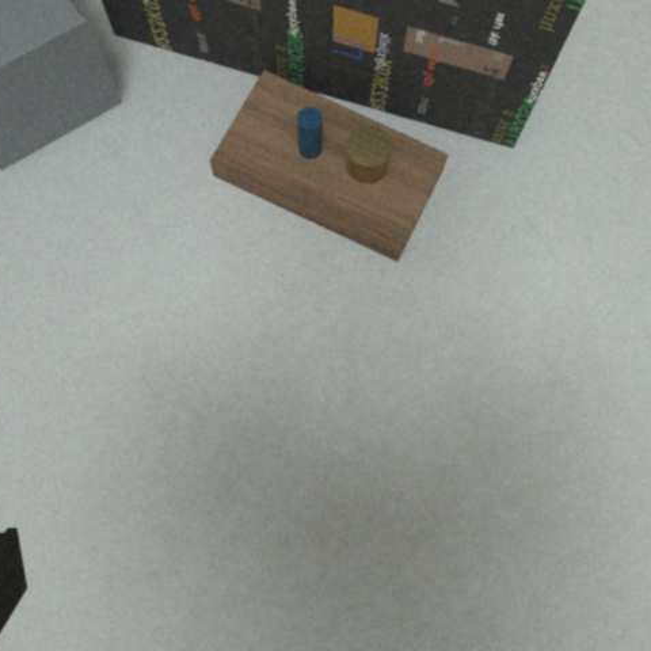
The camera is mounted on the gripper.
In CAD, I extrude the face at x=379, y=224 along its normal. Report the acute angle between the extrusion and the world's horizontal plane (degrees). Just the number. 90
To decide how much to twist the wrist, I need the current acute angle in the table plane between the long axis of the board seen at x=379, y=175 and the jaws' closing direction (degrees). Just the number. 24
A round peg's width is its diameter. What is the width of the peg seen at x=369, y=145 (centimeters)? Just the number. 1.9
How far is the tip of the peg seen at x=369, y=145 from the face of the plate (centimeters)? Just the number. 1.6
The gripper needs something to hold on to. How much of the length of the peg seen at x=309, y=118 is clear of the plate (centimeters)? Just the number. 2.6
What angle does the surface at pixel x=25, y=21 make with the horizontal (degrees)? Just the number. 0
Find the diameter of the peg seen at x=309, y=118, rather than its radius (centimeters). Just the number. 1.1
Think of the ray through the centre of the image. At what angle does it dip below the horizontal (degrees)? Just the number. 74
